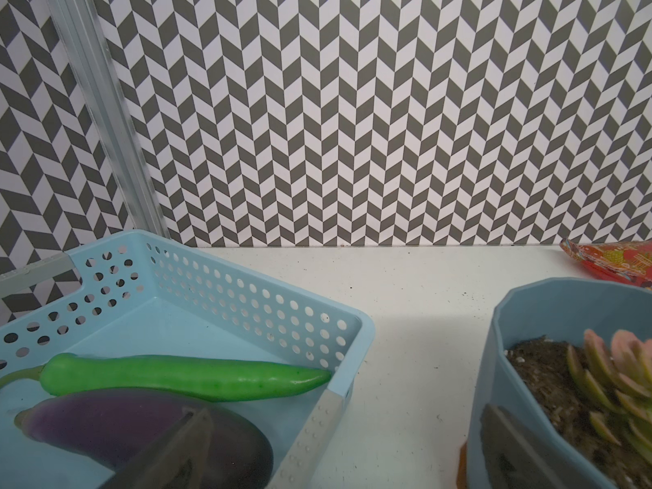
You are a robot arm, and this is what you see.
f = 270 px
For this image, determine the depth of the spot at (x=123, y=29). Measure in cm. About 34.4 cm from the camera.
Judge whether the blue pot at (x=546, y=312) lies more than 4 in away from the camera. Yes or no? Yes.
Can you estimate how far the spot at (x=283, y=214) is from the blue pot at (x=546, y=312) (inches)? Estimated: 14.4 in.
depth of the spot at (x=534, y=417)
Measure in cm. The camera is 10.6 cm from the spot at (x=534, y=417).
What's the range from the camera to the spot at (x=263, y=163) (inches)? Looks like 16.6 in.
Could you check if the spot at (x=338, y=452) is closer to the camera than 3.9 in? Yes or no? No.
